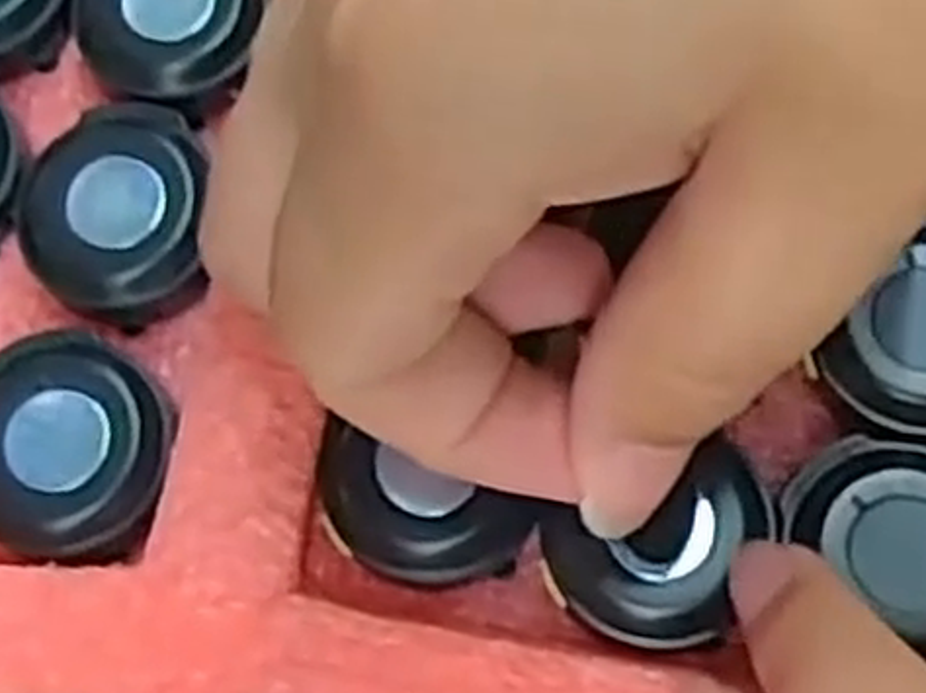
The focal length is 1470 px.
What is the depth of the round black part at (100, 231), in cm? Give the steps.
Endpoints: (118, 104), (118, 328)
Real span ≈ 3.2 cm
Apparent span = 328 − 104 = 224 px
Depth = focal length × real span / apparent span = 1470 × 3.2 / 224 = 21.0 cm
